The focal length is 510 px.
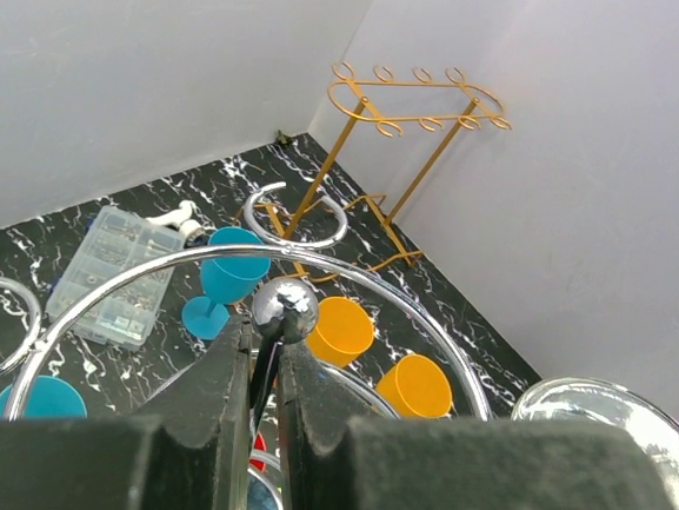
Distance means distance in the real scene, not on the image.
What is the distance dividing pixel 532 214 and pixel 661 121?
0.223m

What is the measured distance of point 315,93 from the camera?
3.516ft

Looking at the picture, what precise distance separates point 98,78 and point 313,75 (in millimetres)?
484

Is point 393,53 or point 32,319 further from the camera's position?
point 393,53

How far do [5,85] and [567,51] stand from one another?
761 mm

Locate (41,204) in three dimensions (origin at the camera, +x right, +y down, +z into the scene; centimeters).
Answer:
(-44.8, -7.7, 71.5)

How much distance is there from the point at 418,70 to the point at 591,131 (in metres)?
0.307

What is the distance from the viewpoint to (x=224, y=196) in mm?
924

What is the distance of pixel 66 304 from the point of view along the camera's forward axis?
24.51 inches

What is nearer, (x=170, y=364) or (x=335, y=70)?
(x=170, y=364)

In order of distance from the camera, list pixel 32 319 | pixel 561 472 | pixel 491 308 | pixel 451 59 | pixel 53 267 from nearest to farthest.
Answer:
pixel 561 472
pixel 32 319
pixel 53 267
pixel 451 59
pixel 491 308

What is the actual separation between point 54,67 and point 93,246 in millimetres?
243

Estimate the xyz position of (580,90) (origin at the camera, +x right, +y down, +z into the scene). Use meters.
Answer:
(0.350, -0.241, 0.801)

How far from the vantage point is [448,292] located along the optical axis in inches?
41.09

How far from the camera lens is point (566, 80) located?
80.7 centimetres

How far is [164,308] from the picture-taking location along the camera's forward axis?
28.78 inches

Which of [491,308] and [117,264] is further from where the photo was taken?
[491,308]

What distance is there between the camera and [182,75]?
74.5 cm

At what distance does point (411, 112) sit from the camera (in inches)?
38.75

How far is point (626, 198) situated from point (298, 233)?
0.521 m

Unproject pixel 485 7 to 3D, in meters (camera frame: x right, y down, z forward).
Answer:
(0.225, -0.388, 0.842)

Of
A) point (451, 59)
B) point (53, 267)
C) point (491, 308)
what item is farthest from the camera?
point (491, 308)

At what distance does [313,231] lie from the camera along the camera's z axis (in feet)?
3.195
